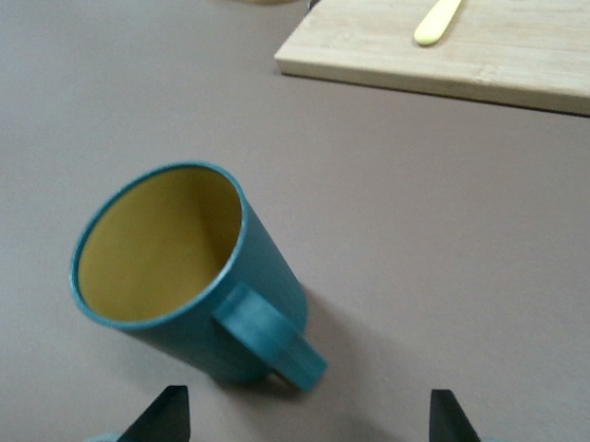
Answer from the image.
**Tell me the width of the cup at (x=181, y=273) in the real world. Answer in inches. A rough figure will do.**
3 in

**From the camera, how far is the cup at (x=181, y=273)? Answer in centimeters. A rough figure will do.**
23 cm

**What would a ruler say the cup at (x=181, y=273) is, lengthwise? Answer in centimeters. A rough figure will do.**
12 cm

